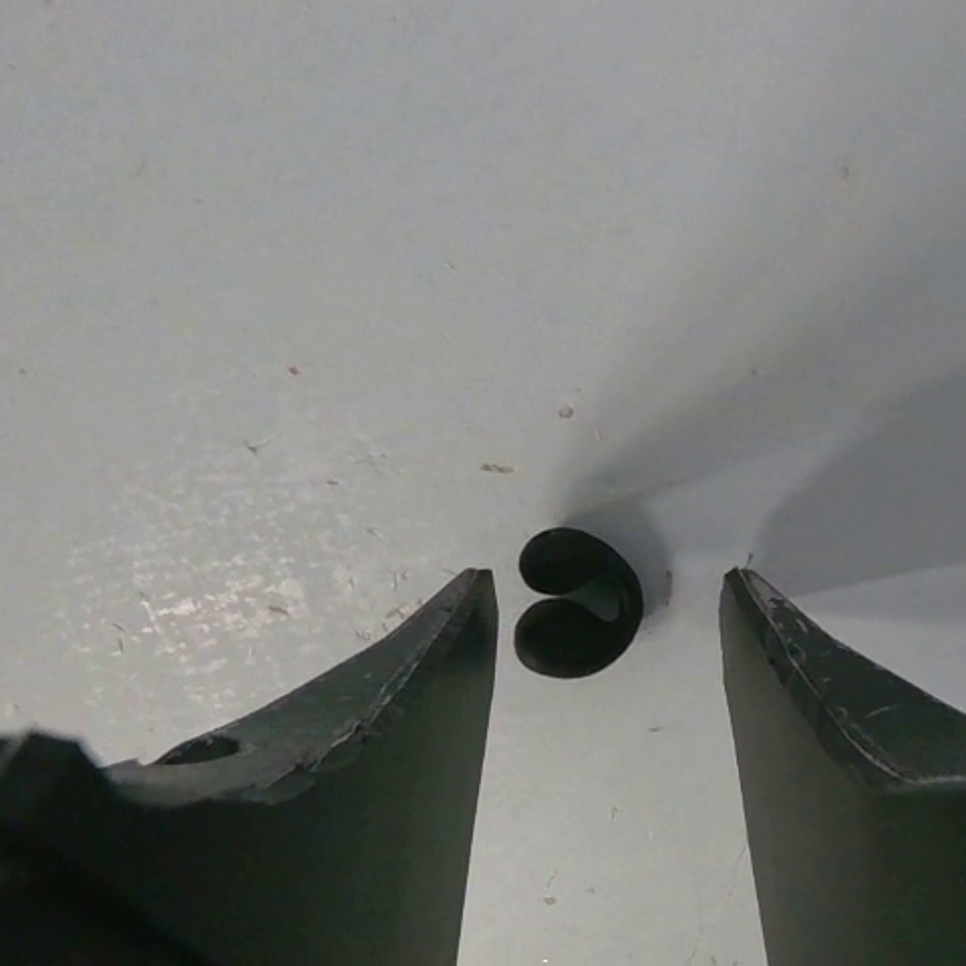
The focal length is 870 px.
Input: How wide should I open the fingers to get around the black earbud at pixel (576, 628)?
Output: Just about 1.8 centimetres.
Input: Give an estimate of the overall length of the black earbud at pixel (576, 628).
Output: About 2.6 centimetres, I think.
